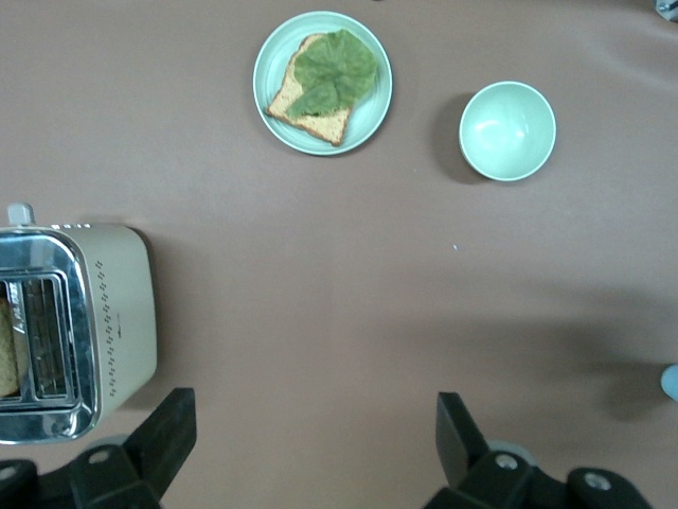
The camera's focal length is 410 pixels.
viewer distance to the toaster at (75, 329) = 46 cm
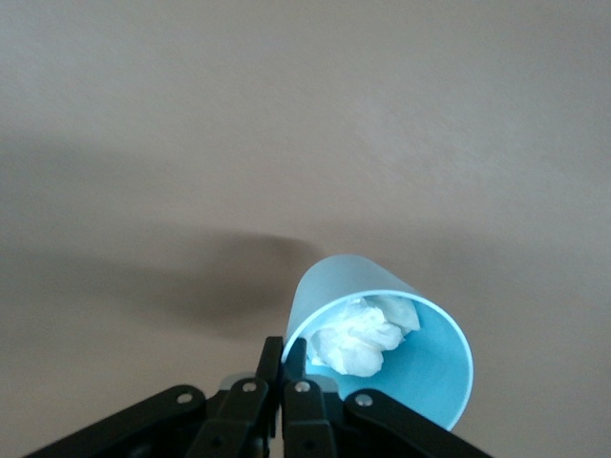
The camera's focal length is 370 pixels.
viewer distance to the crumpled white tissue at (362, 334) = 18 cm
